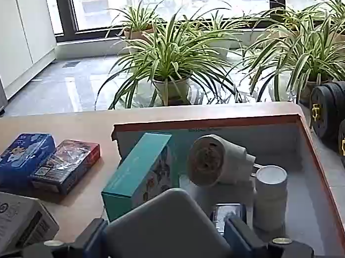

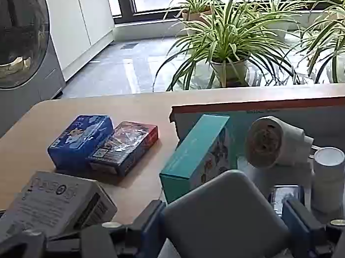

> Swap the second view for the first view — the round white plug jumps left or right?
left
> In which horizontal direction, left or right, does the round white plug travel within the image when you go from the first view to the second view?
right
